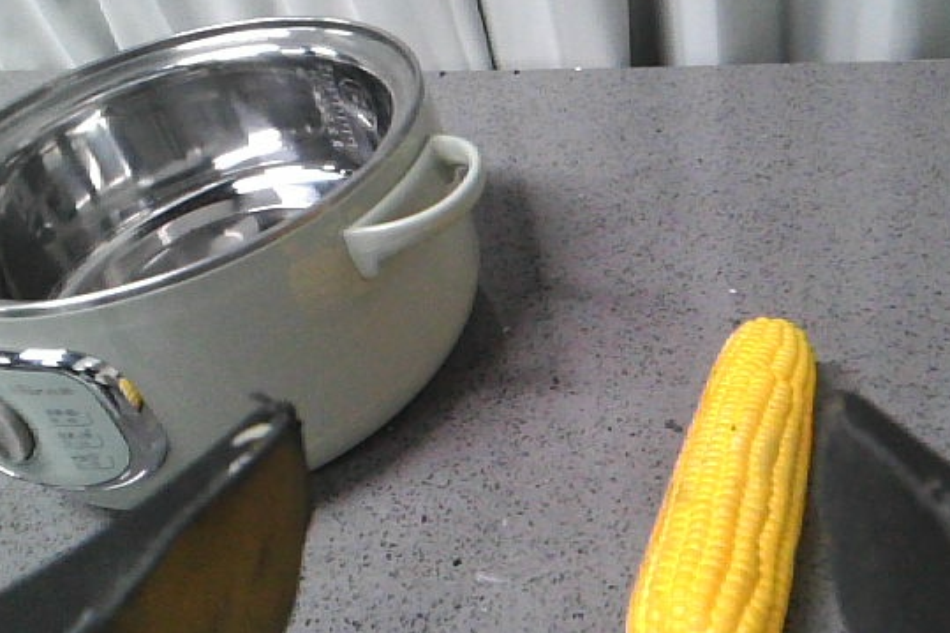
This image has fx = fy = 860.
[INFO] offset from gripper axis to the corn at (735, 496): Right 6.3 cm and down 12.1 cm
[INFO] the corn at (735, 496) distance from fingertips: 19.9 cm
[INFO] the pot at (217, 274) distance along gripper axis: 18.6 cm
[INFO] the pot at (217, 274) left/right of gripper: Left
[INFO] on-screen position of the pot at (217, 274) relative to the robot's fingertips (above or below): Above
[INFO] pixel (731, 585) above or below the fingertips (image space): Below
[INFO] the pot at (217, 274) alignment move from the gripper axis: Left 11.9 cm and down 5.5 cm
